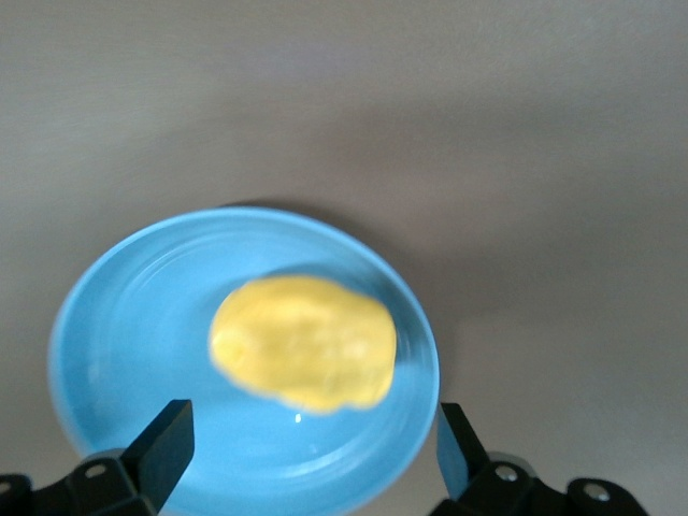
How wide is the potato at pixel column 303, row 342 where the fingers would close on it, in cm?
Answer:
About 6 centimeters.
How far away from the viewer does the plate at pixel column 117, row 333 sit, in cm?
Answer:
Close to 22 centimeters.
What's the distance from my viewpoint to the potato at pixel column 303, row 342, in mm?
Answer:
It's roughly 183 millimeters from the lens.
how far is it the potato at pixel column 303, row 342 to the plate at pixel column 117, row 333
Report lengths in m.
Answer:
Somewhere around 0.11 meters.
